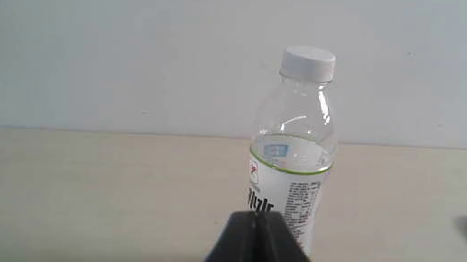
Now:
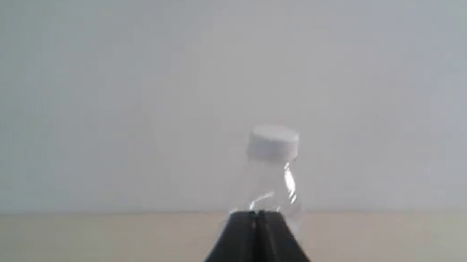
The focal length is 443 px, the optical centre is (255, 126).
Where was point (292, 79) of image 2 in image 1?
[325, 2]
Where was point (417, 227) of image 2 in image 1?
[447, 159]
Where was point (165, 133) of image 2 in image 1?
[192, 58]
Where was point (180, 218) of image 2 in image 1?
[206, 143]
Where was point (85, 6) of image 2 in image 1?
out of view
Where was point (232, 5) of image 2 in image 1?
out of view
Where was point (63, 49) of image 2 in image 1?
out of view
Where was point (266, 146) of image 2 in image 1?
[300, 65]
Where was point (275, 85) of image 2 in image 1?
[306, 8]
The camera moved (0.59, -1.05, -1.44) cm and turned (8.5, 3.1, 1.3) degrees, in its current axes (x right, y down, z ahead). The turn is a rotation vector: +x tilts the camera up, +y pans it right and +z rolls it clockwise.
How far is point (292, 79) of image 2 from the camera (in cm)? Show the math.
Match in image 1: (325, 2)
Lens distortion: small
With the camera's turn undone = (325, 2) rotated by (-8.5, -3.1, -1.3) degrees = (297, 70)
Shift in y = 70 − 79 = -9 px, too small to triangulate
Estimated depth ≈ 66.2 cm
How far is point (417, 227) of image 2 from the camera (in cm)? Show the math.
Match in image 1: (447, 159)
Lens distortion: small
With the camera's turn undone = (447, 159) rotated by (-8.5, -3.1, -1.3) degrees = (424, 221)
Shift in x = 424 − 417 = 7 px, too small to triangulate
Estimated depth ≈ 72.3 cm
